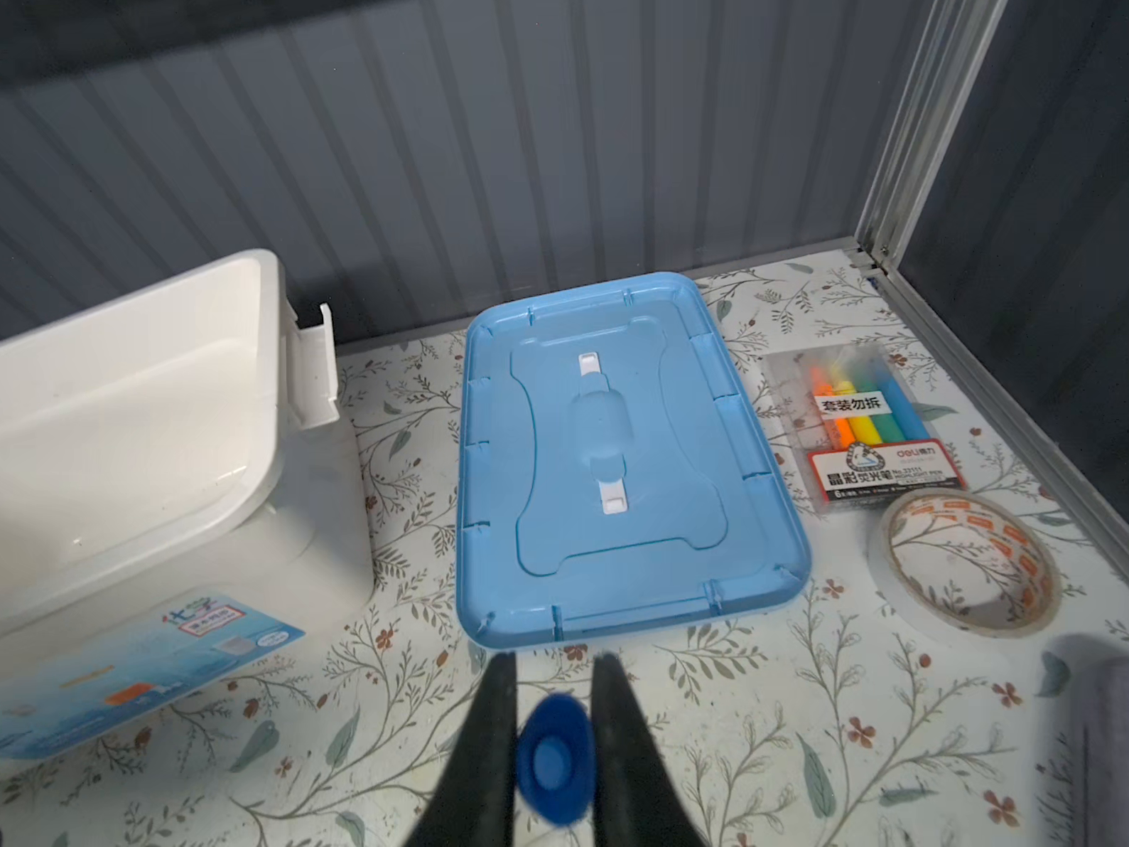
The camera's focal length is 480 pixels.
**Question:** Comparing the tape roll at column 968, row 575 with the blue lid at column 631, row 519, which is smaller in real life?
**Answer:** The tape roll

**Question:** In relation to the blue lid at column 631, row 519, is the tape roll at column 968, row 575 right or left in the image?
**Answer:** Right

